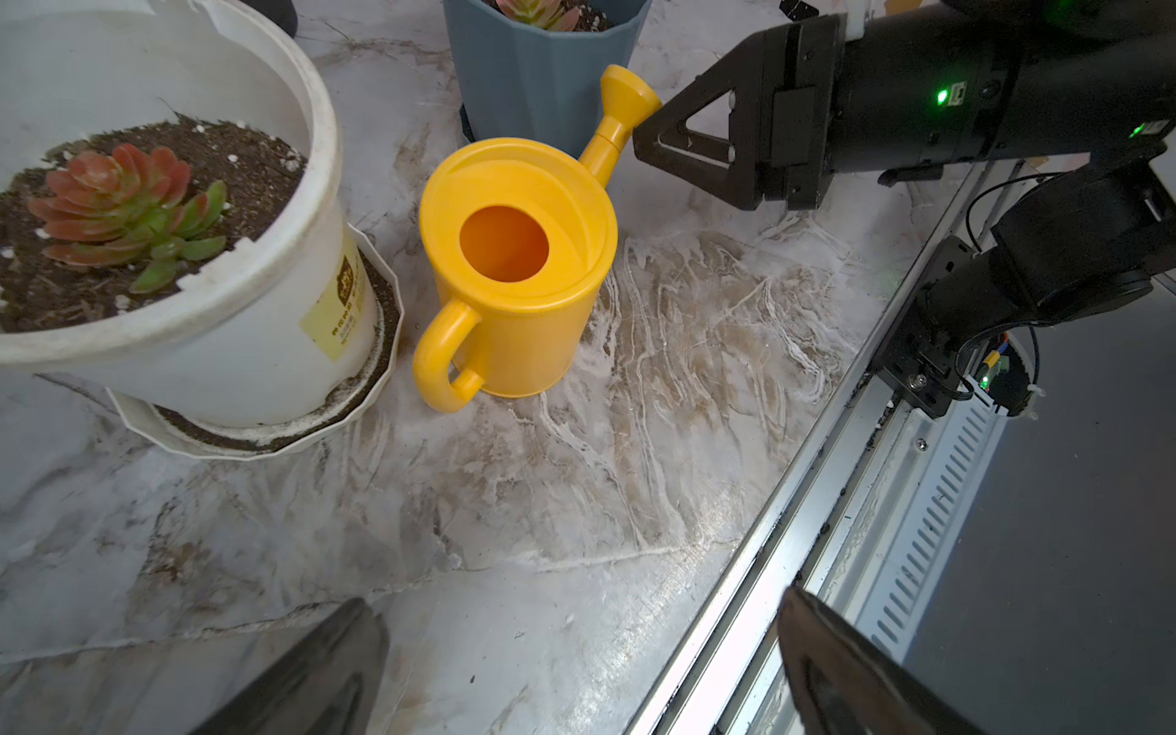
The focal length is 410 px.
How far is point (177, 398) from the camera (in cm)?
18.3
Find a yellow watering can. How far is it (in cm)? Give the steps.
Pixel: (516, 207)
Opposite edges: (420, 205), (612, 263)
Size in the image = √((612 − 420)² + (263 − 205)²) = 201 px
Physical size ≈ 9.1 cm
Distance = focal length × physical size ÷ size in the image = 410 × 9.1 ÷ 201 = 18.6 cm
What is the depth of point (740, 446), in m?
0.313
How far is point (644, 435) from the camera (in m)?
0.301
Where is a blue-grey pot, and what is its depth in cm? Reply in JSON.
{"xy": [528, 72], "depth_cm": 24.7}
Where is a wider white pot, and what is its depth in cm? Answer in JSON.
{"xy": [214, 353], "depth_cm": 16.0}
